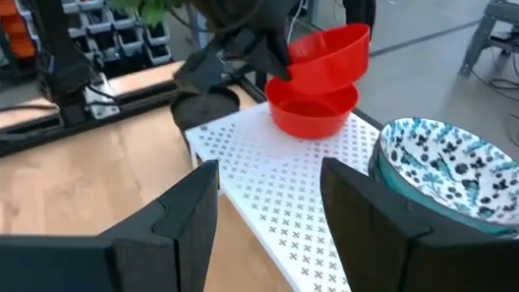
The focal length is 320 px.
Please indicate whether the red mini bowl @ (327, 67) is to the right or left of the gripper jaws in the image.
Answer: right
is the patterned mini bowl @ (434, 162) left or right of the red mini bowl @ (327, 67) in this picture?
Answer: right
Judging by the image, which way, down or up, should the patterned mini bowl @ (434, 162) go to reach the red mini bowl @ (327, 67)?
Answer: up
